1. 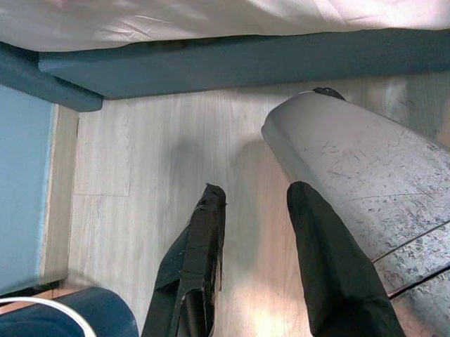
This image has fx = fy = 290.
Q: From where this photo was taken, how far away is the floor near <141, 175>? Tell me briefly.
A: It's 66.0 cm away.
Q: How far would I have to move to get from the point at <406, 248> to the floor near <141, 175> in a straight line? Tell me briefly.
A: My estimate is 61.7 cm.
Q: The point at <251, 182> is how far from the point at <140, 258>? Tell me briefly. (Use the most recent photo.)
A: That's roughly 30.1 cm.
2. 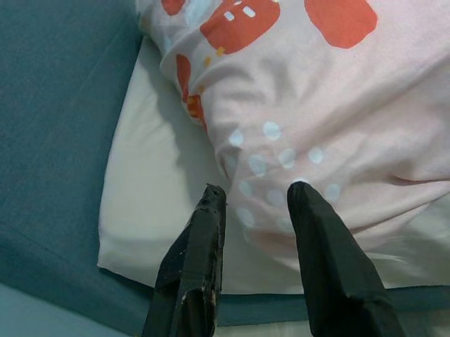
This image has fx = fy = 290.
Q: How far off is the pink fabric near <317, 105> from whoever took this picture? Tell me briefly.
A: The pink fabric near <317, 105> sits about 17.2 cm away.
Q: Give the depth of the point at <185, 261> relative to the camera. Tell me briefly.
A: It's roughly 6.8 cm from the lens.
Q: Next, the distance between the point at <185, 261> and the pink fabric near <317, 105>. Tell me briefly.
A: About 13.6 cm.
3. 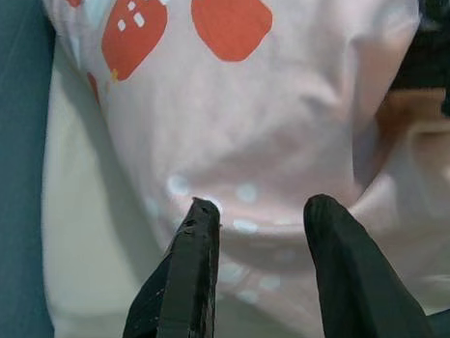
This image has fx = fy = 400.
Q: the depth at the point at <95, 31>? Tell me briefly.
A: About 30.9 cm from the camera.
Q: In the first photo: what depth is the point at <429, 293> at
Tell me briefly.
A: 9.0 cm or so.
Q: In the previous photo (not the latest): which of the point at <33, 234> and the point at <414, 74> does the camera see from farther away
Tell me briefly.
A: The point at <33, 234>, I'd say.
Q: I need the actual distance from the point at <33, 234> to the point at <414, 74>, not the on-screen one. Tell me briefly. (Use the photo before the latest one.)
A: Roughly 34.6 cm.
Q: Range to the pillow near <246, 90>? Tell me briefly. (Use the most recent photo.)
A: Approximately 20.0 cm.
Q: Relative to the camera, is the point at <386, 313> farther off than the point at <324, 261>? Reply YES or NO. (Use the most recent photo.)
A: NO.
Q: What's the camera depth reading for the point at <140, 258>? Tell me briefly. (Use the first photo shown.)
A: Somewhere near 64.1 cm.
